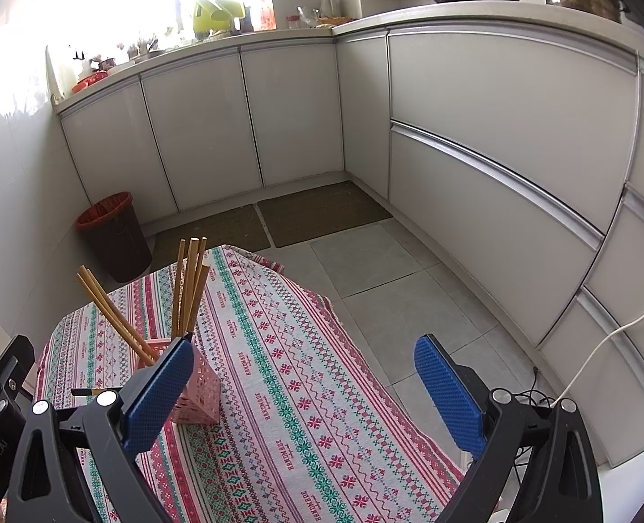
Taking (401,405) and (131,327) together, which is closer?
(131,327)

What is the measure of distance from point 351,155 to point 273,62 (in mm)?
532

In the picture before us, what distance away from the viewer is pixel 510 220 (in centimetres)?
50.1

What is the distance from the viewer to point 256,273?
0.509m

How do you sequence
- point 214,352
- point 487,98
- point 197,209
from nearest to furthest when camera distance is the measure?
1. point 214,352
2. point 487,98
3. point 197,209

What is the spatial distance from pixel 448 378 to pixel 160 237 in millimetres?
1279

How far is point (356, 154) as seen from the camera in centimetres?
111.6

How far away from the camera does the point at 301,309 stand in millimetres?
426

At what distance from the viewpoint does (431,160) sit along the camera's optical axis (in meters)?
0.701

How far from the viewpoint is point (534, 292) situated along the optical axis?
1.570ft

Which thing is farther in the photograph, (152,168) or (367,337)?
(152,168)

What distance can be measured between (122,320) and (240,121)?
3.150 ft

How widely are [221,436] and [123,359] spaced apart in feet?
0.752

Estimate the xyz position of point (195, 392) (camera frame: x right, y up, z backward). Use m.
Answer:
(-0.129, -0.136, -0.242)

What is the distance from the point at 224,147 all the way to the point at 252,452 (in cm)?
106.7

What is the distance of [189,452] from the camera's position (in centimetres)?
24.9

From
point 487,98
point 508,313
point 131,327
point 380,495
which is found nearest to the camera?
point 380,495

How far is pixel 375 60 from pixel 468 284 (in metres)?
0.768

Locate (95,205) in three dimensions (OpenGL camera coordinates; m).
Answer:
(-0.919, 0.234, -0.829)

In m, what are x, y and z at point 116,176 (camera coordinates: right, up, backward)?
(-0.844, 0.357, -0.870)

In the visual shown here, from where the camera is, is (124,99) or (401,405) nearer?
(401,405)

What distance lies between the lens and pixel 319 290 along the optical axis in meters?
0.811

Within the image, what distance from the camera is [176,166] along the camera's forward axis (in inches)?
38.23
